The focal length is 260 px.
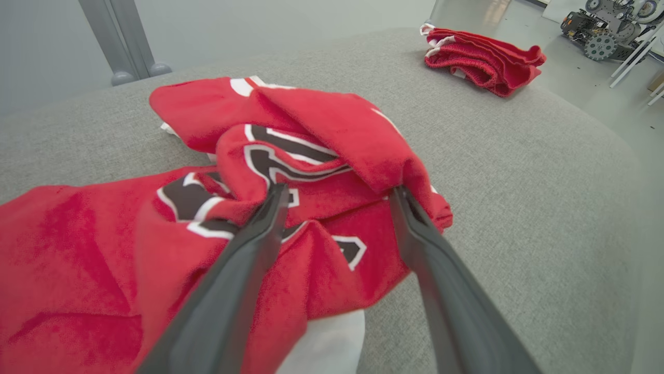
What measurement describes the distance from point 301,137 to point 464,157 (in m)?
0.193

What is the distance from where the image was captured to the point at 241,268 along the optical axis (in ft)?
0.219

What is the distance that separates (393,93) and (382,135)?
217mm

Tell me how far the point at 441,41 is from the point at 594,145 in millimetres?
241

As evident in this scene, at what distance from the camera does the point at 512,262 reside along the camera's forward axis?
179mm

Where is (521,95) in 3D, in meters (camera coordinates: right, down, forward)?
(0.279, -0.121, 0.364)

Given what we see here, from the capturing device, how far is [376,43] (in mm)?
403

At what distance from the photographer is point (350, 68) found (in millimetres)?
320

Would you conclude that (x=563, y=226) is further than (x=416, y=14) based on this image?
No

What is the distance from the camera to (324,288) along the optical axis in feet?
0.310

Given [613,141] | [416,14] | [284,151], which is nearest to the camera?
[284,151]

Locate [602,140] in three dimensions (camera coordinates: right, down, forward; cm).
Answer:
(36.8, -5.1, 32.7)

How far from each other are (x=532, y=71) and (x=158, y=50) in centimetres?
63.2

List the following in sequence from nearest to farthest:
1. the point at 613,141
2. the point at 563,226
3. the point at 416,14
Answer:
the point at 563,226 < the point at 613,141 < the point at 416,14

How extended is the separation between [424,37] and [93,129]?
1.661ft

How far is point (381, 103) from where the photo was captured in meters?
0.272

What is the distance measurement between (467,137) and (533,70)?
0.484ft

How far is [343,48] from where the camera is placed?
36.8 cm

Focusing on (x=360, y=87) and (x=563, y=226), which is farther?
(x=360, y=87)

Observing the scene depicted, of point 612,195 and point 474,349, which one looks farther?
point 612,195

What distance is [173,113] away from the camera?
142 mm

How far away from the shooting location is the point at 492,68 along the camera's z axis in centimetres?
32.0

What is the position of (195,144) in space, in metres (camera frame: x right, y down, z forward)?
(-0.071, -0.017, 0.130)
